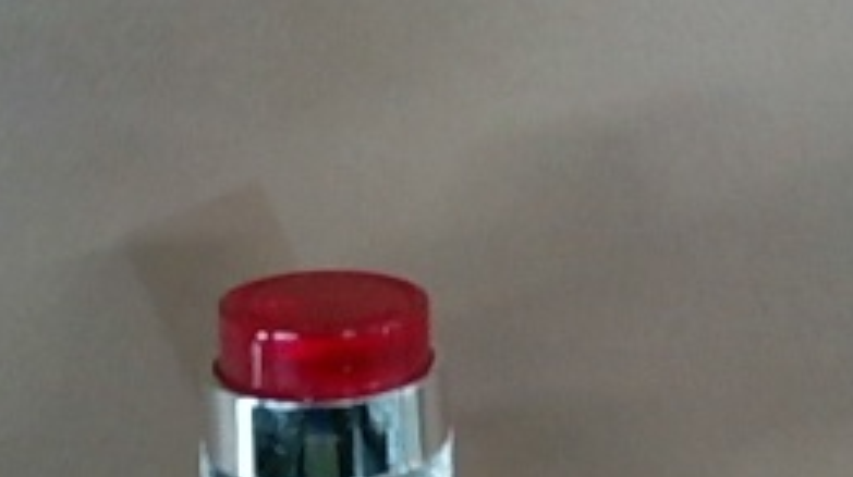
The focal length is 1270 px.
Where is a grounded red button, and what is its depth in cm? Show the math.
Location: (302, 334)
Endpoints: (220, 336), (429, 336)
Apparent size = 429 − 220 = 209 px
True size ≈ 2.2 cm
Distance from the camera = focal length × true size ÷ apparent size = 1270 × 2.2 ÷ 209 = 13.4 cm
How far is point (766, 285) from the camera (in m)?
0.20
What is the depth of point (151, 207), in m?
0.19
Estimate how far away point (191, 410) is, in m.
0.20
